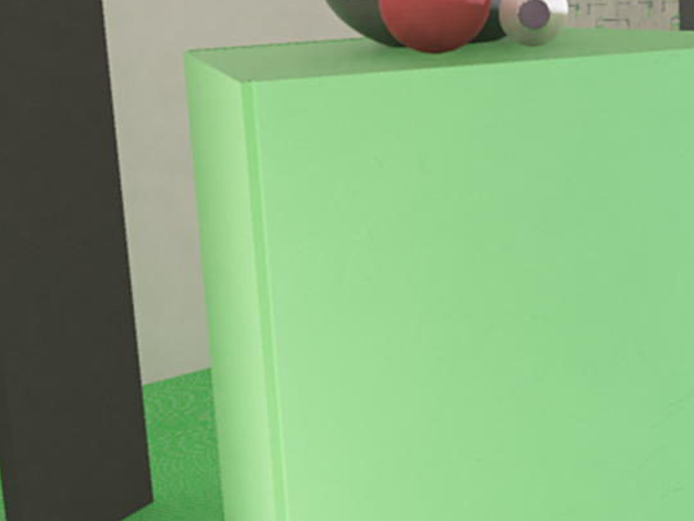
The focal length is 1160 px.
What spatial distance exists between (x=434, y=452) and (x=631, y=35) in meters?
0.215

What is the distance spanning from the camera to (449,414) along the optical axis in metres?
0.380

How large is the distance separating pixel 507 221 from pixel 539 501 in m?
0.097

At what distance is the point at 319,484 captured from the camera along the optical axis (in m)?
0.376

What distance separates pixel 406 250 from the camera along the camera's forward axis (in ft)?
1.200

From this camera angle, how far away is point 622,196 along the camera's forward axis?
37.6 cm

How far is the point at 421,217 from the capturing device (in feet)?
1.196

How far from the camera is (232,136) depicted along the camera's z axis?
1.299 ft

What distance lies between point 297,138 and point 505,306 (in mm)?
87

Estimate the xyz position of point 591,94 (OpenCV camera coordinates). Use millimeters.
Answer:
(78, -53, 367)

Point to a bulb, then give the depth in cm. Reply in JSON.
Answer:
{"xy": [533, 12], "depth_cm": 42.7}

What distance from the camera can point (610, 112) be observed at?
370 millimetres

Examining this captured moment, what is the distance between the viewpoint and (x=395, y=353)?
0.372m

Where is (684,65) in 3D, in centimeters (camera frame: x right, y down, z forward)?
(10.8, -6.3, 37.1)

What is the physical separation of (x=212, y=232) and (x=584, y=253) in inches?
8.82
